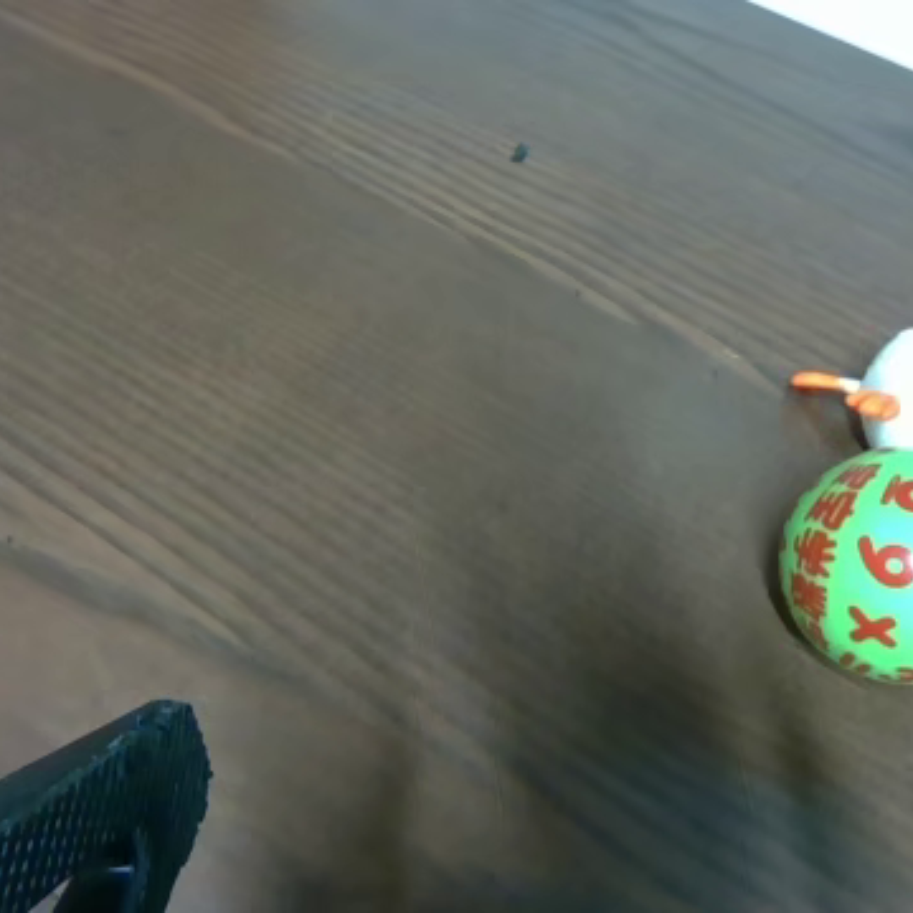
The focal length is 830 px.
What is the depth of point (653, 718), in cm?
22.6
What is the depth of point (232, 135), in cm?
34.7
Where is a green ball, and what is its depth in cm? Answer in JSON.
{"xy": [906, 582], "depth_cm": 20.4}
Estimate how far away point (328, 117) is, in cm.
37.0
